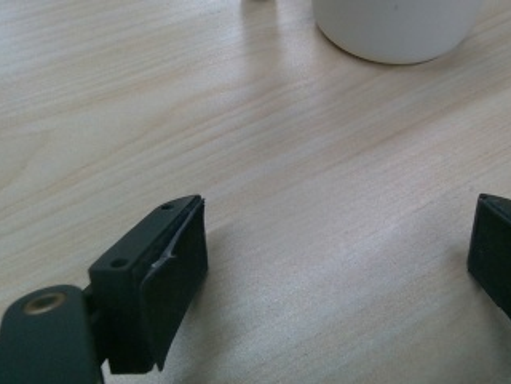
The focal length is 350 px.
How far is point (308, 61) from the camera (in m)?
0.145
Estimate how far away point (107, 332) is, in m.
0.062
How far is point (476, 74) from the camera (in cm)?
14.2
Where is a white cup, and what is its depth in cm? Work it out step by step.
Position in the image: (392, 31)
Opposite edges: (324, 32), (467, 32)
Apparent size = 467 - 324 = 143 px
Real size ≈ 5.7 cm
Distance = focal length * real size / apparent size = 350 * 5.7 / 143 = 14.0 cm
